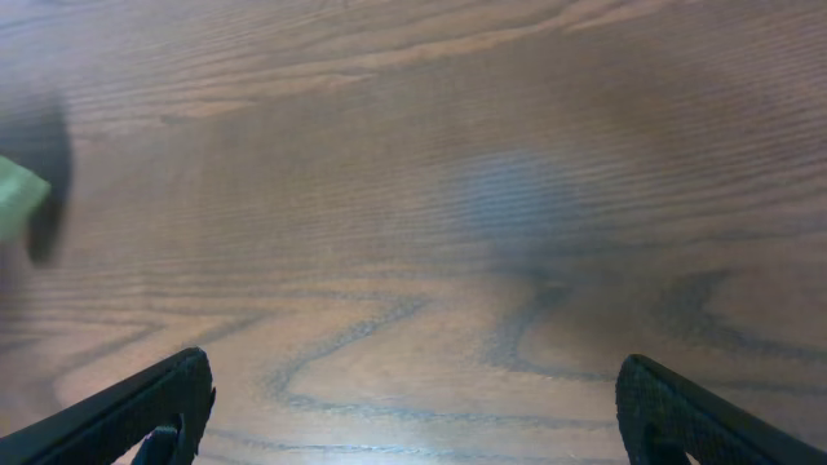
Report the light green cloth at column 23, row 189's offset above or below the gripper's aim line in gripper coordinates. down 4.4 cm
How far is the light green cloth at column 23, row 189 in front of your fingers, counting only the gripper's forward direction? about 26.3 cm
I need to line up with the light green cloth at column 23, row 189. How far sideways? left 33.2 cm
